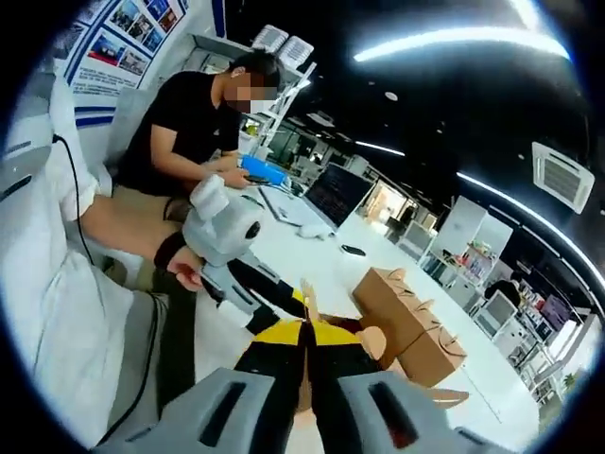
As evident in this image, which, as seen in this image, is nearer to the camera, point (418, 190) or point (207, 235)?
point (207, 235)

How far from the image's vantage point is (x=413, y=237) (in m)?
2.537

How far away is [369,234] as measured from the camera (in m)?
1.169

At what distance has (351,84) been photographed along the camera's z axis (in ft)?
9.277

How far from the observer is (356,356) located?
0.232 feet

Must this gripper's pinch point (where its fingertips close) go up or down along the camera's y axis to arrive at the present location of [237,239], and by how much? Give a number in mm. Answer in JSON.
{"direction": "up", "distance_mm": 44}

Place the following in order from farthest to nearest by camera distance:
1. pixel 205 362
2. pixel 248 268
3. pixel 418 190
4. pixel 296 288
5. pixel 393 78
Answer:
1. pixel 418 190
2. pixel 393 78
3. pixel 296 288
4. pixel 248 268
5. pixel 205 362

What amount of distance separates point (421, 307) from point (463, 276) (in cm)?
294.1

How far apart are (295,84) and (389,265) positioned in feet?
7.253

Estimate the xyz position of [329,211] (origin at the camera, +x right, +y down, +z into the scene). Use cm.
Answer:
(9.6, -6.9, 81.8)

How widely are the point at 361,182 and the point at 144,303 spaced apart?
790mm

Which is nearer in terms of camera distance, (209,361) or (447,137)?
(209,361)

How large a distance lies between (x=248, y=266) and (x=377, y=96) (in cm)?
366.6

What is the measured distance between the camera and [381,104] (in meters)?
2.956

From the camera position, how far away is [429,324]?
282 millimetres

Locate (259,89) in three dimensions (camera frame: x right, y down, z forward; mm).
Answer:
(-165, -493, 570)

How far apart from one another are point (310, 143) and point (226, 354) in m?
5.925

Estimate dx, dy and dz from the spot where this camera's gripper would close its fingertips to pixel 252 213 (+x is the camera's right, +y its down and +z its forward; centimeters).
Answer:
(-6.3, -7.0, 6.0)

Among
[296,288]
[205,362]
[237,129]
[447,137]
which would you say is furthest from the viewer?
[447,137]

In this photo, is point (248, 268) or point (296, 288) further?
point (296, 288)

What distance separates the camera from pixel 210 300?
0.782ft

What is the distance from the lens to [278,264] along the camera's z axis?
1.341 feet

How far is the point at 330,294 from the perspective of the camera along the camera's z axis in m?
0.398

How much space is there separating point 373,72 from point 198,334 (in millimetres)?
3310

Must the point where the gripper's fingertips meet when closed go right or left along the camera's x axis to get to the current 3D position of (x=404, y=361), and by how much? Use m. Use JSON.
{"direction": "right", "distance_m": 0.166}

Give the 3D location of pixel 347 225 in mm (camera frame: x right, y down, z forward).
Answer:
(229, -14, 1090)

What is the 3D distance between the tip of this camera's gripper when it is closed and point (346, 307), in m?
0.284
